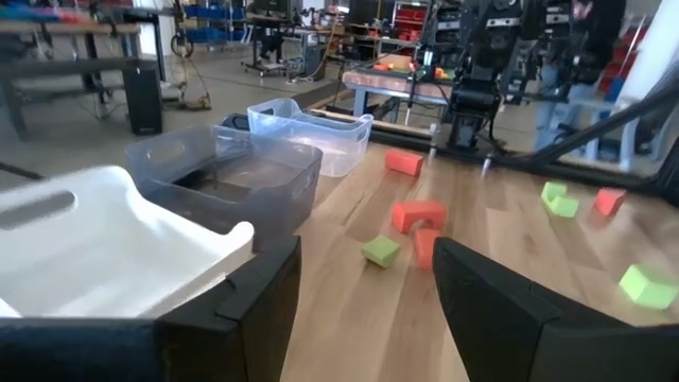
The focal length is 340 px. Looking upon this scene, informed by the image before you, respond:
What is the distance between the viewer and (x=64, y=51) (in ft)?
9.919

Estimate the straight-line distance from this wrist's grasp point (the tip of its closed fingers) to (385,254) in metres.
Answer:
0.261

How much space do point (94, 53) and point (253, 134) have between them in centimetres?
369.4

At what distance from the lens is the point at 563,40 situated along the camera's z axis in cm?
46.7

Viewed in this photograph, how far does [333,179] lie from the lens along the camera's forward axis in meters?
0.558

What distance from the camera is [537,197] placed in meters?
0.576

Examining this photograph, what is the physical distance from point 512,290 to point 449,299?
0.026 metres

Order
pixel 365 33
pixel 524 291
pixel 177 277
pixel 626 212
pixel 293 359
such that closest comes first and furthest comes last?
pixel 524 291 < pixel 293 359 < pixel 177 277 < pixel 626 212 < pixel 365 33

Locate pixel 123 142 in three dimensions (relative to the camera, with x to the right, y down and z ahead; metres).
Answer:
(-1.844, -0.435, 2.875)

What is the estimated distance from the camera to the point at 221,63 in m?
4.782

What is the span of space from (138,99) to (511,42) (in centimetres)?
329.5

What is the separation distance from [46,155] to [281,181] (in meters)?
2.898

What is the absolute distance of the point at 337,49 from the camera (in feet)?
13.886

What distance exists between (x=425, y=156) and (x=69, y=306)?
60.5 centimetres

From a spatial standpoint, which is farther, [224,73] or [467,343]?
[224,73]

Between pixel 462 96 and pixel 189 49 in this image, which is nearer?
pixel 462 96

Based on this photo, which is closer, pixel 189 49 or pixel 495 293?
pixel 495 293

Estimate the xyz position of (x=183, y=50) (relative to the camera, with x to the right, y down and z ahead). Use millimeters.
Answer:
(-1866, -1687, 3999)

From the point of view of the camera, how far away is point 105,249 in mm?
342

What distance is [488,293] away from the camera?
7.6 centimetres

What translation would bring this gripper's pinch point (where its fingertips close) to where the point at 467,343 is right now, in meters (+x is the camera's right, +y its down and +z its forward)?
(0.021, 0.018, -0.024)

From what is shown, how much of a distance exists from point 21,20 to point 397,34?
334.9 cm

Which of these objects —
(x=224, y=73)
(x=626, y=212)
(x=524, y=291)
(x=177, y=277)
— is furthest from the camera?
(x=224, y=73)

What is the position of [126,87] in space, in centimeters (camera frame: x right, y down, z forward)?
(-185.8, -92.1, 293.7)

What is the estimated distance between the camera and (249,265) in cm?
8.2

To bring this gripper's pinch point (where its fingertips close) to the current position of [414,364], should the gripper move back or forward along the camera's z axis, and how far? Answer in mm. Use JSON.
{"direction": "forward", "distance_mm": 157}

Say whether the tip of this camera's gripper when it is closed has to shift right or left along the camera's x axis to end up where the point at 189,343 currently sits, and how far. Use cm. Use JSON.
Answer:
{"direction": "left", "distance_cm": 2.8}
